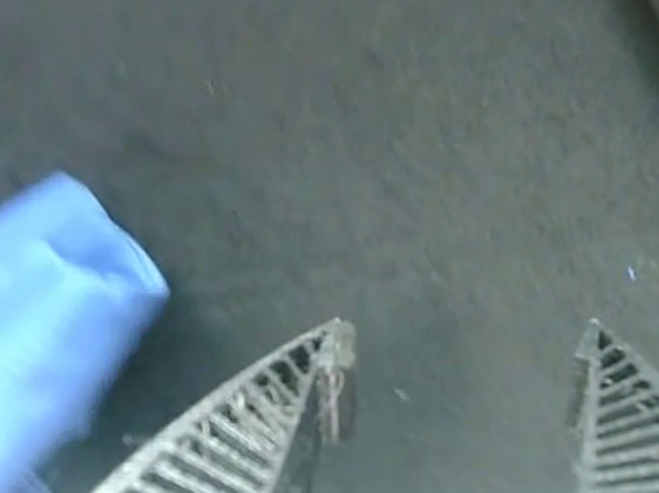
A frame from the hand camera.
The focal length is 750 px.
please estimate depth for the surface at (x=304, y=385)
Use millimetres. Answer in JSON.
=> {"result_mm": 117}
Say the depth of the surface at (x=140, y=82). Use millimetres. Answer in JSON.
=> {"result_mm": 244}
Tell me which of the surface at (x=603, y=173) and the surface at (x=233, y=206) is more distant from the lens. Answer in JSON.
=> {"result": "surface at (x=233, y=206)"}
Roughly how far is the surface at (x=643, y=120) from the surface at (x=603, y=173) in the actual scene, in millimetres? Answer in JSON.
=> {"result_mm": 18}
